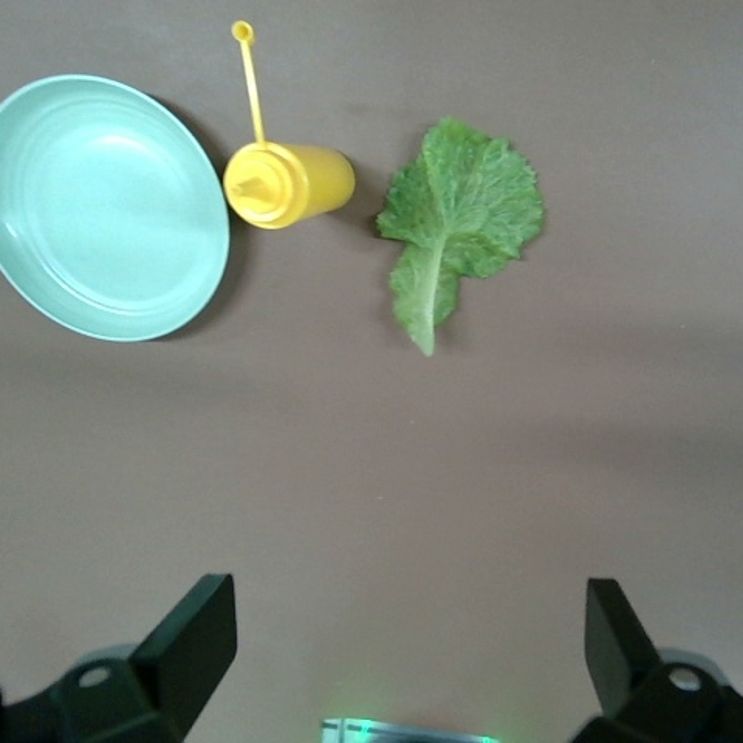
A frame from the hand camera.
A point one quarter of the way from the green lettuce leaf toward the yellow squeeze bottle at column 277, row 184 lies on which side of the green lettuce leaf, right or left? Left.
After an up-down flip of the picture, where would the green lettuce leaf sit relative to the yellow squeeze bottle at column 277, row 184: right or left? Right.
